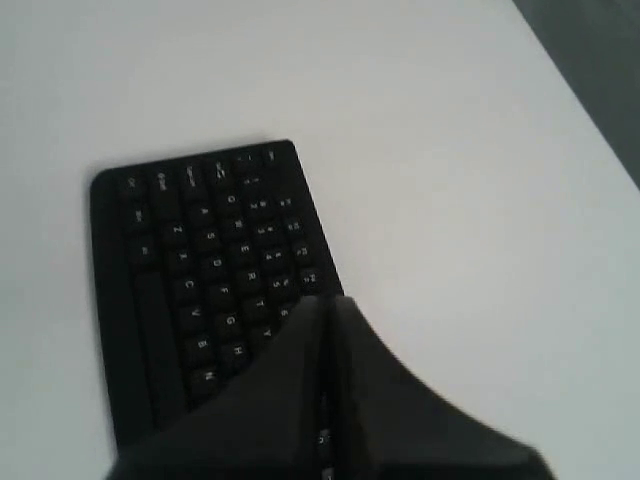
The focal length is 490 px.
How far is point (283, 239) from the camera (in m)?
0.324
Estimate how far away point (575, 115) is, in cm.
44.8
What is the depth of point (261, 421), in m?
0.064
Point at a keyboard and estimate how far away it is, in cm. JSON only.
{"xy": [210, 244], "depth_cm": 31.2}
